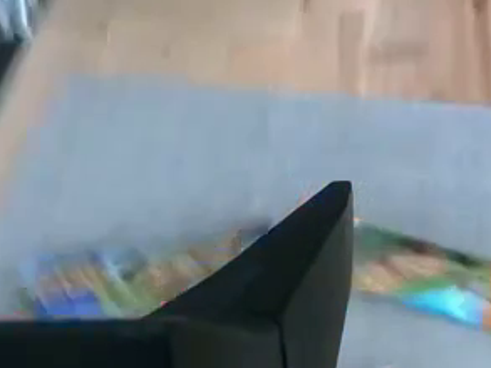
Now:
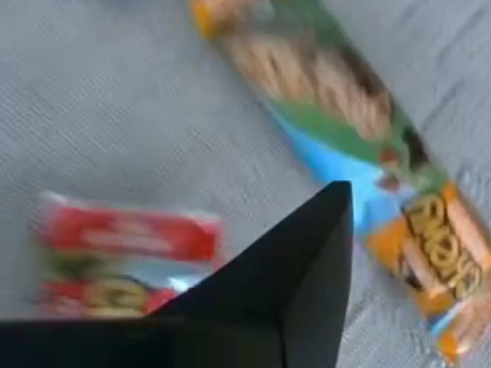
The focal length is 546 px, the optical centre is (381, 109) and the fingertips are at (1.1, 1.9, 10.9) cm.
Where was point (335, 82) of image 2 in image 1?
[409, 264]
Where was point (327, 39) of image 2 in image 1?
[390, 246]
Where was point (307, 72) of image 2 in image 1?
[389, 268]
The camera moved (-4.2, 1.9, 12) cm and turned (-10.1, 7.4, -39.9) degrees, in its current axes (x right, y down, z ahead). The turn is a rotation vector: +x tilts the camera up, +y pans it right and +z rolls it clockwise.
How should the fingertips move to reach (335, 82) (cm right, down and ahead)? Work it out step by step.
In image 1: (409, 264)
Lens distortion: small
Without the rotation = (409, 264) rotated by (10.1, -7.4, 39.9) degrees = (272, 131)
Parallax in x = 272 - 335 = -63 px
Pixels from centre = 272 - 381 = -109 px
Depth = (focal length * move right - pixels from centre * move ahead) / parallax = (546 * (-4.2) - (-109) * 12) / (-63) = (-2293.2 - (-1308)) / (-63) = -985.2 / (-63) = 15.6 cm
Right of the camera = (x - centre x) * depth / focal length = (335 - 381) * 15.6 / 546 = -1.3 cm
Down from the camera = (y - centre y) * depth / focal length = (82 - 109) * 15.6 / 546 = -0.8 cm
From the fingertips = (right, down, depth) - fingertips = (-1.3, -0.8, 15.6) - (1.1, 1.9, 10.9) = (-2.4, -2.7, 4.7) cm
Is that point where the fingertips would close? no
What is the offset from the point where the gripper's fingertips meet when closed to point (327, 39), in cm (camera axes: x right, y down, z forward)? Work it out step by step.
In image 1: (390, 246)
Lens distortion: small
Without the rotation = (390, 246) rotated by (10.1, -7.4, 39.9) degrees = (268, 106)
Parallax in y = 106 - 39 = 67 px
Pixels from centre = 106 - 109 = -3 px
Depth = (focal length * move down - pixels from centre * move ahead) / parallax = (546 * 1.9 - (-3) * 12) / 67 = (1037.4 - (-36)) / 67 = 1073.4 / 67 = 16.0 cm
Right of the camera = (x - centre x) * depth / focal length = (327 - 381) * 16.0 / 546 = -1.6 cm
Down from the camera = (y - centre y) * depth / focal length = (39 - 109) * 16.0 / 546 = -2.1 cm
From the fingertips = (right, down, depth) - fingertips = (-1.6, -2.1, 16.0) - (1.1, 1.9, 10.9) = (-2.7, -4.0, 5.1) cm
Is that point where the fingertips would close? no
